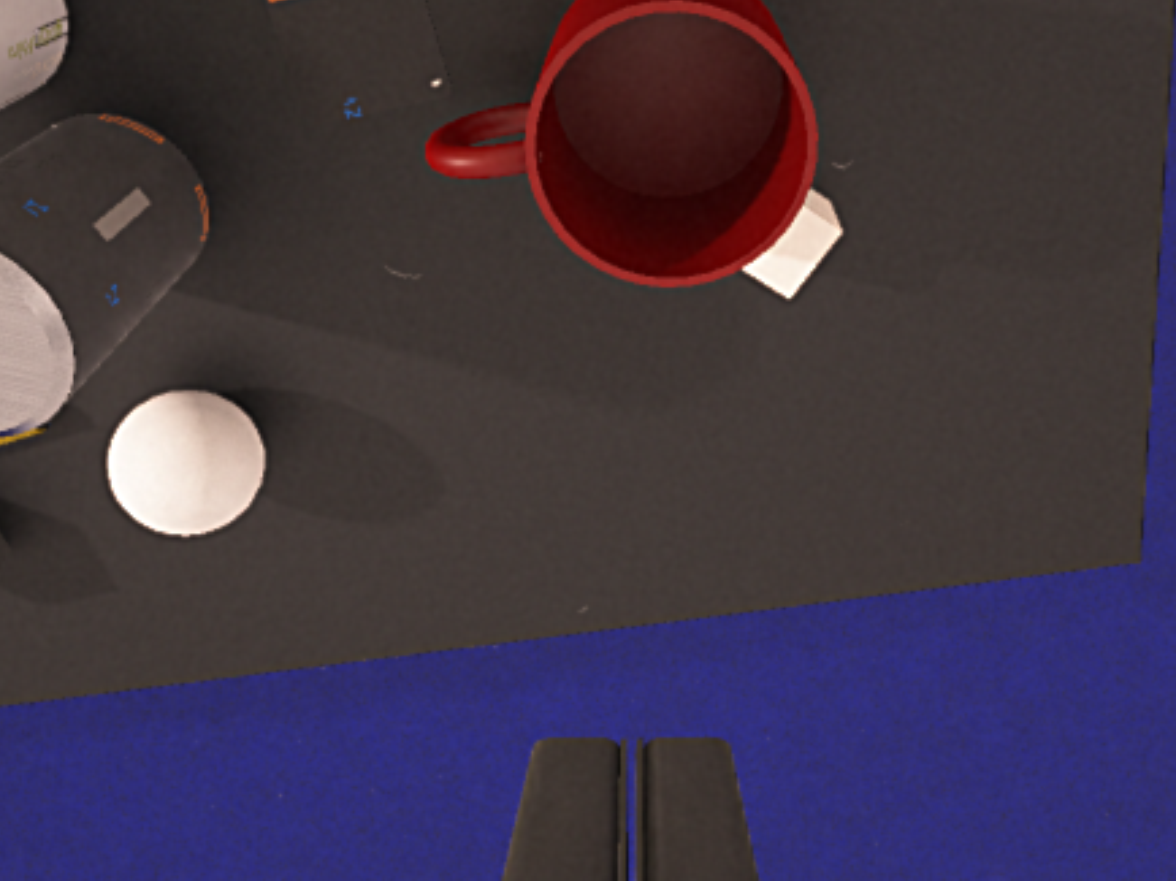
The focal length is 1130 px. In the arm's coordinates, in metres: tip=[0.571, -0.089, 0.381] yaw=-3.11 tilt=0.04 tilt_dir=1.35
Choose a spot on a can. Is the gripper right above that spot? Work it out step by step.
Can: at (20, 277)
Going straight down, the gripper lands at: (644, 82)
Gap right in the image ~ -0.170 m
Gap up in the image ~ -0.026 m
Image right, in the arm's axes = (cos(yaw), sin(yaw)) = (cos(-3.11), sin(-3.11)) = (-1.000, -0.032)
Image up, in the arm's axes = (-sin(yaw), cos(yaw)) = (0.032, -1.000)
Move = gap right * image right + gap up * image up = -0.170 * (-1.000, -0.032) + (-0.026) * (0.032, -1.000) = (0.169, 0.031) m
New position = tip + move = (0.571, -0.089) + (0.169, 0.031) = (0.740, -0.058) m
Length of the move = sqrt(0.169**2 + 0.031**2) = 0.172 m
Lined up (within 0.02 m)? 0.172 >= 0.02, so no
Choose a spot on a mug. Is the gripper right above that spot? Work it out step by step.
Mug: at (657, 126)
Going straight down, the gripper lands at: (644, 82)
Gap right in the image ~ 0.004 m
Gap up in the image ~ -0.016 m
Image right, in the arm's axes = (cos(yaw), sin(yaw)) = (cos(-3.11), sin(-3.11)) = (-1.000, -0.032)
Image up, in the arm's axes = (-sin(yaw), cos(yaw)) = (0.032, -1.000)
Move = gap right * image right + gap up * image up = 0.004 * (-1.000, -0.032) + (-0.016) * (0.032, -1.000) = (-0.005, 0.016) m
New position = tip + move = (0.571, -0.089) + (-0.005, 0.016) = (0.566, -0.073) m
Length of the move = sqrt((-0.005)**2 + 0.016**2) = 0.017 m
Lined up (within 0.02 m)? 0.017 < 0.02, so yes
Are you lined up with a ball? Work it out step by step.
Ball: at (185, 462)
Going straight down, the gripper lands at: (644, 82)
Gap right in the image ~ -0.170 m
Gap up in the image ~ -0.130 m
Image right, in the arm's axes = (cos(yaw), sin(yaw)) = (cos(-3.11), sin(-3.11)) = (-1.000, -0.032)
Image up, in the arm's axes = (-sin(yaw), cos(yaw)) = (0.032, -1.000)
Move = gap right * image right + gap up * image up = -0.170 * (-1.000, -0.032) + (-0.130) * (0.032, -1.000) = (0.166, 0.135) m
New position = tip + move = (0.571, -0.089) + (0.166, 0.135) = (0.737, 0.046) m
Length of the move = sqrt(0.166**2 + 0.135**2) = 0.214 m
Lined up (within 0.02 m)? 0.214 >= 0.02, so no
